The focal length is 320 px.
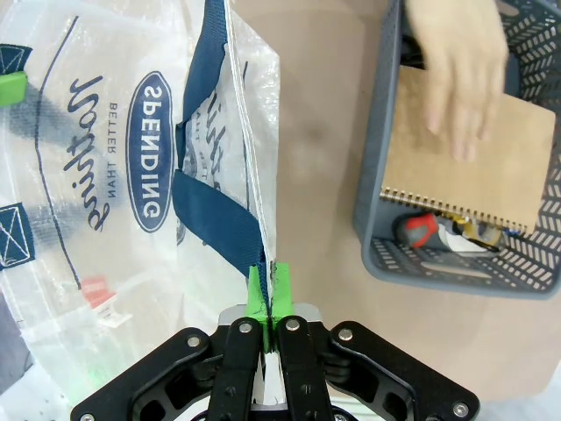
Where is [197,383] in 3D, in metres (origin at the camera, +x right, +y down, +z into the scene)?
(-0.029, 0.057, 0.097)

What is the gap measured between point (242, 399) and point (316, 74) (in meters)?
0.345

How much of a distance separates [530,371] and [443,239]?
35.2 centimetres

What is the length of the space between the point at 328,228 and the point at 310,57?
20.2cm

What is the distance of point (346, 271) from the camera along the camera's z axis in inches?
14.82

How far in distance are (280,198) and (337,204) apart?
0.066m

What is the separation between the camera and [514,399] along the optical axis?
408 millimetres

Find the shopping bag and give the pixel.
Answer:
(132, 158)

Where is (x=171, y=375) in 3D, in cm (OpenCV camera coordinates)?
(-3.4, 4.9, 8.6)

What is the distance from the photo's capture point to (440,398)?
0.068m

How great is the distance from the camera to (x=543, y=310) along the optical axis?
0.375 meters

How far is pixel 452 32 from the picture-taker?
190 millimetres

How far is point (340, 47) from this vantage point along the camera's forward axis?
0.334 m

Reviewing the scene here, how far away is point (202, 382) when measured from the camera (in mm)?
98

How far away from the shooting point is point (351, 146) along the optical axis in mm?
353

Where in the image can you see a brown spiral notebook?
(473, 167)

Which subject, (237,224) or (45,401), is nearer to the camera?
(237,224)

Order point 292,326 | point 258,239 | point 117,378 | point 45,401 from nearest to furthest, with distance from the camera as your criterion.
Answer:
point 117,378 < point 292,326 < point 258,239 < point 45,401

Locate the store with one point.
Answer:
(377, 175)

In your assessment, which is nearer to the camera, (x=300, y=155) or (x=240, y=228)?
(x=240, y=228)
